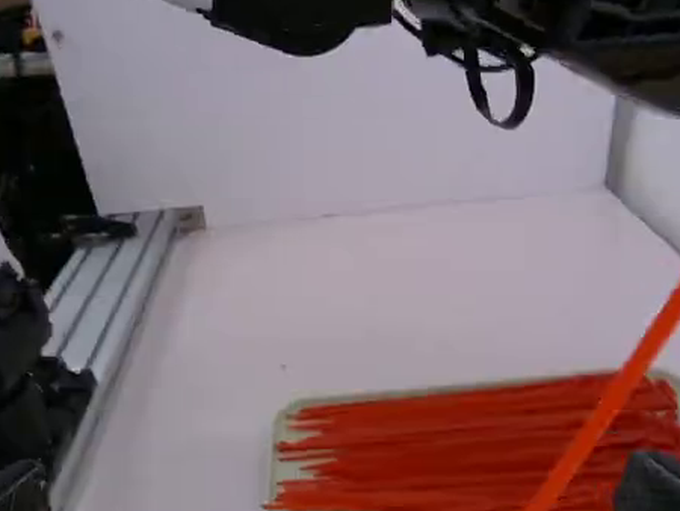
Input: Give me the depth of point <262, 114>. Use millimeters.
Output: 822 mm
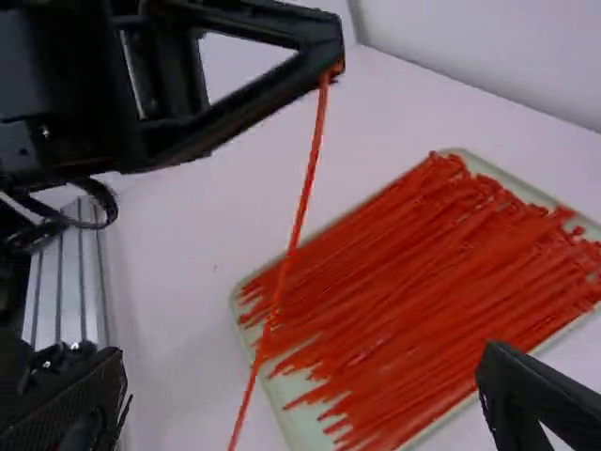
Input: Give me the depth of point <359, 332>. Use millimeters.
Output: 385 mm
